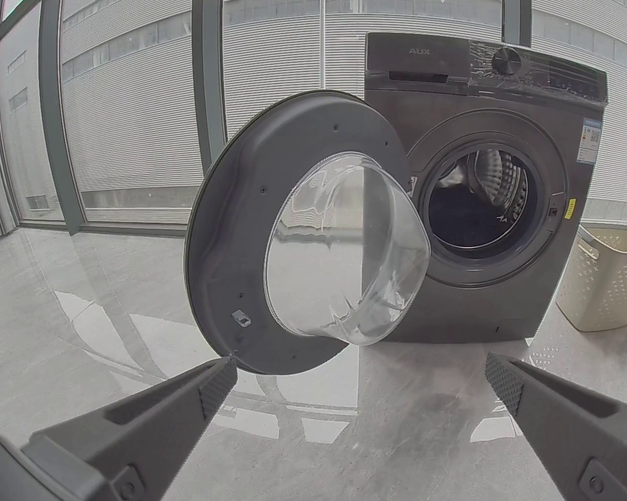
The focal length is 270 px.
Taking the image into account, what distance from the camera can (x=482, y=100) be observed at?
1.361ft

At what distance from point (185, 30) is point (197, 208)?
148.5cm

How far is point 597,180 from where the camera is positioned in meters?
0.969

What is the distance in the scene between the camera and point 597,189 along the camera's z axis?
993mm

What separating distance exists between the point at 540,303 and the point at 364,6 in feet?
4.547

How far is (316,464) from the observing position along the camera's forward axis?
0.506 m

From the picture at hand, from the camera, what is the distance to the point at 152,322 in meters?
0.946

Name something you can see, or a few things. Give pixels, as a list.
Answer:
- cream laundry basket (609, 276)
- grey front-loading washing machine (500, 182)

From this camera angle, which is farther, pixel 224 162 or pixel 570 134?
pixel 570 134

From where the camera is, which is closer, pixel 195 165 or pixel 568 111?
pixel 568 111

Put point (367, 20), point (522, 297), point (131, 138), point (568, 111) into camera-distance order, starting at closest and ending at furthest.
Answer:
point (568, 111) < point (522, 297) < point (367, 20) < point (131, 138)

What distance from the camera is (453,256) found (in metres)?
0.616

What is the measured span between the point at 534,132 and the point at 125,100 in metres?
1.996

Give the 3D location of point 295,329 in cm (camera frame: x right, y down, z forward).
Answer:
(-2.7, 11.4, 38.1)

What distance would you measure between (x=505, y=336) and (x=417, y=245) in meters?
0.593

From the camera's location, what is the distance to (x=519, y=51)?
13.57 inches

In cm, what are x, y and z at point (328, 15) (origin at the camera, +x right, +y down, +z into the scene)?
(2.9, -107.1, 94.2)

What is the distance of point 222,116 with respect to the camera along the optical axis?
1253 mm
